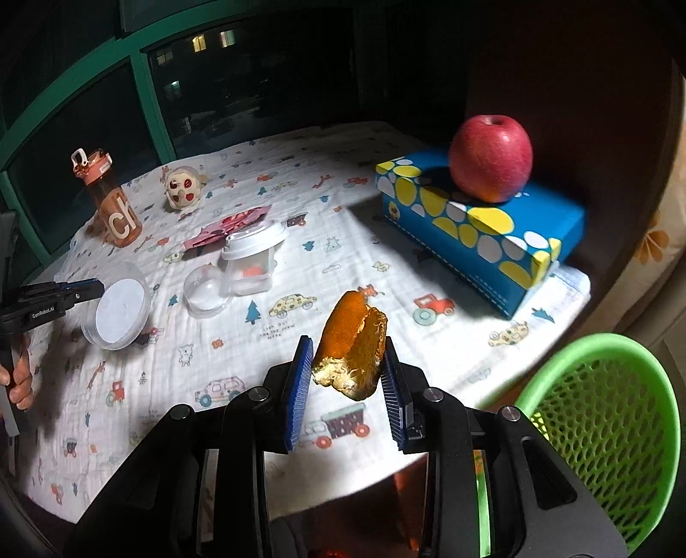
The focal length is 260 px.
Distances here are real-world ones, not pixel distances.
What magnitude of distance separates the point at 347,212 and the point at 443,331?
0.226m

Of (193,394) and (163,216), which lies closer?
(193,394)

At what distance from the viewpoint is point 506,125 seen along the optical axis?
0.175 metres

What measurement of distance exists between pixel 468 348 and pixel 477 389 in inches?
1.62

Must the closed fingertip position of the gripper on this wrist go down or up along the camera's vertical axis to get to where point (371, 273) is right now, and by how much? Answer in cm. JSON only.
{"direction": "up", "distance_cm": 4.0}

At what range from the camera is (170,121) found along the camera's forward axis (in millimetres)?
486

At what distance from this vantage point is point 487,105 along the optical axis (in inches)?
10.86

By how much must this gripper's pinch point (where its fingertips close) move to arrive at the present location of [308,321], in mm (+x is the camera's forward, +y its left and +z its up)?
(128, 37, -7)

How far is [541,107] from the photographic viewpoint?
0.660 feet

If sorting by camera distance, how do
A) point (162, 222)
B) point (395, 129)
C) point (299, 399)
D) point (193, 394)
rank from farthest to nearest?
1. point (395, 129)
2. point (162, 222)
3. point (193, 394)
4. point (299, 399)

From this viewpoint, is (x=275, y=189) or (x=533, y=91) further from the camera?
(x=275, y=189)

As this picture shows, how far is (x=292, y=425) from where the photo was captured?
6.9 centimetres

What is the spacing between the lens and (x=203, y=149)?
0.586 metres

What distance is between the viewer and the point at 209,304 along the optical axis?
274 mm

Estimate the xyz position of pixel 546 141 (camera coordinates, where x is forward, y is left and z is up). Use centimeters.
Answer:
(22.1, -24.5, 16.5)

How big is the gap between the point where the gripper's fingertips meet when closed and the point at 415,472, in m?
0.121

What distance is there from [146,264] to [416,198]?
0.425 m

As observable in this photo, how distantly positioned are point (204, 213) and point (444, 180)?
414mm

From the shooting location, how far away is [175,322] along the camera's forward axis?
0.268 metres

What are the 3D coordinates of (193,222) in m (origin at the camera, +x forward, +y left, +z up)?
(0.421, 0.279, 0.101)

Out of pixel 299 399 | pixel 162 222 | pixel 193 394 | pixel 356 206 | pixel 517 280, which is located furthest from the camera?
pixel 162 222

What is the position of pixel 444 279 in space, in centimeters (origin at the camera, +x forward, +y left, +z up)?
(26.9, -10.6, -0.3)

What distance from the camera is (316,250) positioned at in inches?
12.92

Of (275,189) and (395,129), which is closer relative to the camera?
(275,189)

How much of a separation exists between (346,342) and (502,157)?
0.192 m

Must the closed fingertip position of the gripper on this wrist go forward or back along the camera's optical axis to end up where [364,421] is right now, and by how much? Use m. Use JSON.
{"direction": "forward", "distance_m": 0.051}

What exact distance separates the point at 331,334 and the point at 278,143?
2.173 feet
